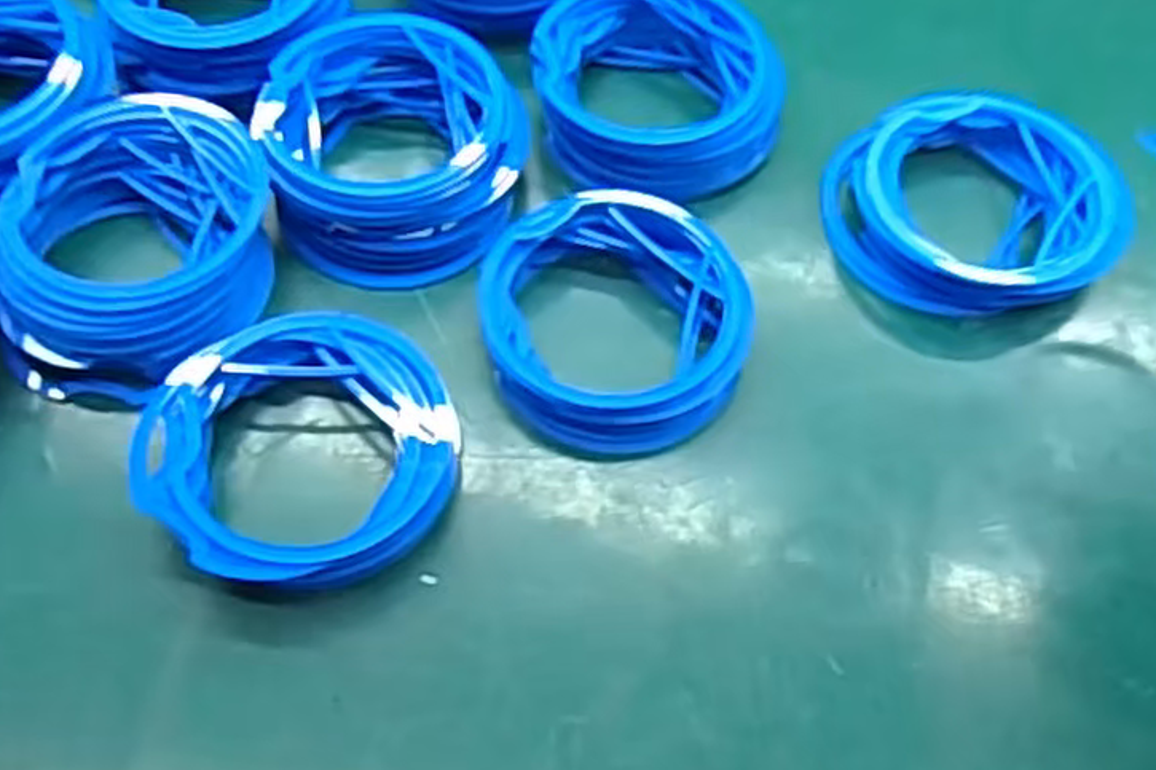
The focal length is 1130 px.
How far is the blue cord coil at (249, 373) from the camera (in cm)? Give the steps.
Opposite edges: (128, 446), (463, 446)
Actual span ≈ 11.5 cm
Apparent span = 463 - 128 = 335 px
Depth = focal length × actual span / apparent span = 1130 × 11.5 / 335 = 38.8 cm
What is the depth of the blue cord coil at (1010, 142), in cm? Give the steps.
Opposite edges: (819, 203), (1133, 203)
Actual span ≈ 12.4 cm
Apparent span = 1133 - 819 = 314 px
Depth = focal length × actual span / apparent span = 1130 × 12.4 / 314 = 44.6 cm
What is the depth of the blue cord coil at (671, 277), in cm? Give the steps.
Opposite edges: (478, 325), (754, 325)
Actual span ≈ 10.2 cm
Apparent span = 754 - 478 = 276 px
Depth = focal length × actual span / apparent span = 1130 × 10.2 / 276 = 41.8 cm
